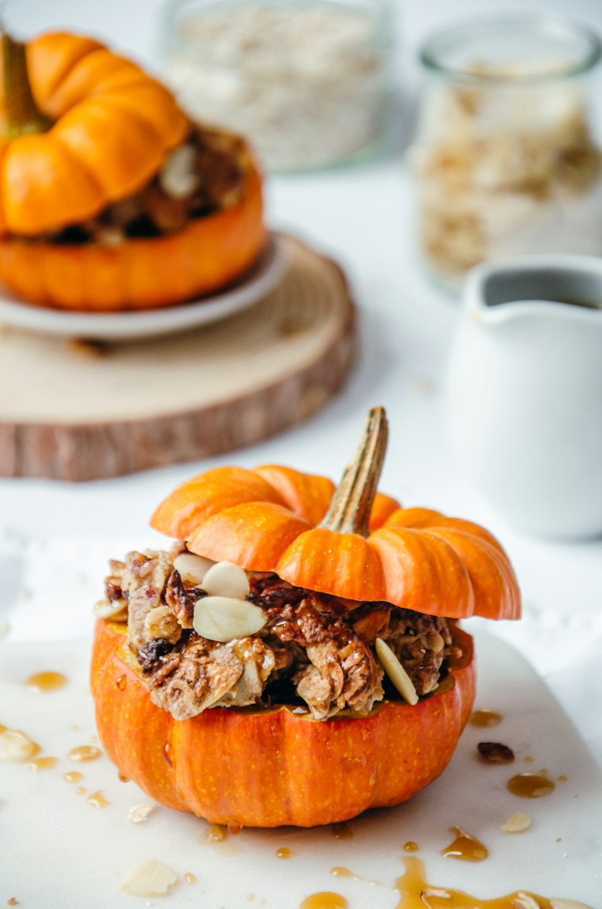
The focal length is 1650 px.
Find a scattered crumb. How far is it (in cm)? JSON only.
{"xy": [149, 879], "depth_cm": 34.5}
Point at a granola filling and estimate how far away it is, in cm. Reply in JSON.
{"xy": [274, 655], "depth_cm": 35.3}
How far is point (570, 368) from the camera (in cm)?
46.9
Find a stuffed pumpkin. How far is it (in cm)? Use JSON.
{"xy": [295, 645], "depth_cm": 35.8}
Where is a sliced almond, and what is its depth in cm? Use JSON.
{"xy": [226, 618], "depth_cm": 35.1}
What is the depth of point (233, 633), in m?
0.351
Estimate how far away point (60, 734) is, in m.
0.386
